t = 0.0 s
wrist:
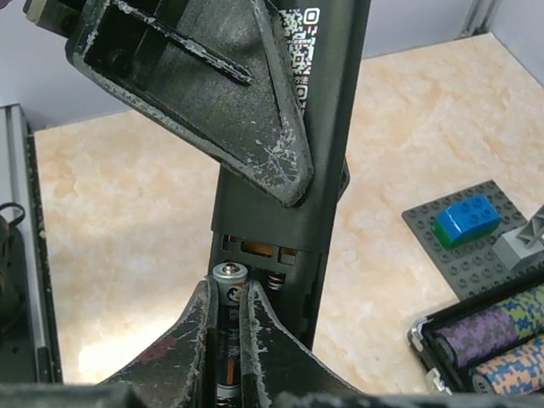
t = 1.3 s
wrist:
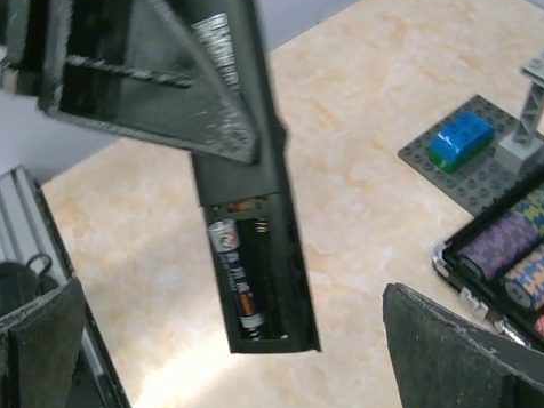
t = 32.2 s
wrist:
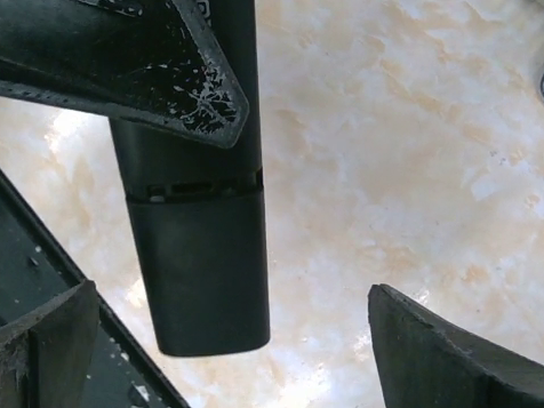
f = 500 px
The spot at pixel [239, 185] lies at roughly 138mm from the camera.
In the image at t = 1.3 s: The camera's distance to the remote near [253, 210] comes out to 182mm.
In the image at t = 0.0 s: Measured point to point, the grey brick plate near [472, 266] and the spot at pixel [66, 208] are 466mm apart.
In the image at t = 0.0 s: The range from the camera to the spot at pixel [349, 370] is 479mm.
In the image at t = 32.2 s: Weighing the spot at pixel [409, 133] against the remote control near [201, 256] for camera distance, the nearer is the remote control near [201, 256].
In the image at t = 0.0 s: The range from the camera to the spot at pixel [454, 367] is 454mm.
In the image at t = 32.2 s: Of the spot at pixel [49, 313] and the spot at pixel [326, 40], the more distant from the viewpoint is the spot at pixel [326, 40].
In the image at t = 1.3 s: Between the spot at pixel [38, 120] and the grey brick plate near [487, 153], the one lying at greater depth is the spot at pixel [38, 120].
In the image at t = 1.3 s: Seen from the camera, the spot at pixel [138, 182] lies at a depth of 652mm.
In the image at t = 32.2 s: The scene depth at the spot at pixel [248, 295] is 155mm.
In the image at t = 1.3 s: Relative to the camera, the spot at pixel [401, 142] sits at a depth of 611mm.
